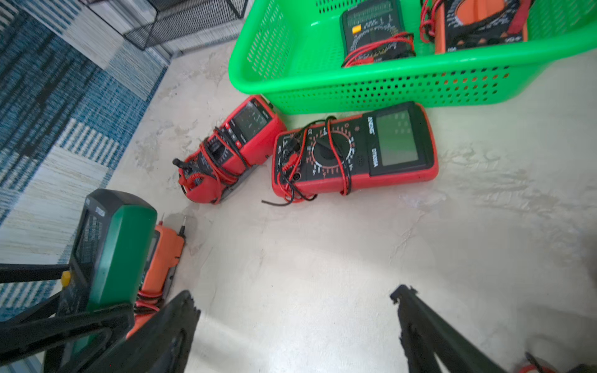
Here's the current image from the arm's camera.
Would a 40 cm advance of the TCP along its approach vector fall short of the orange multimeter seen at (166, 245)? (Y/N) N
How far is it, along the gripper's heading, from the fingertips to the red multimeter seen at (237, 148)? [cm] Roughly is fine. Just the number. 23
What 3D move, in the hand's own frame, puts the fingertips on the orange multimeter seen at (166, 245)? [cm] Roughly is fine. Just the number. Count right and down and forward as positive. [-19, 13, 18]
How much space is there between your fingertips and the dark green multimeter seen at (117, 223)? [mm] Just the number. 123
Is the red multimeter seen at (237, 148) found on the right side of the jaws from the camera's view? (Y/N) N
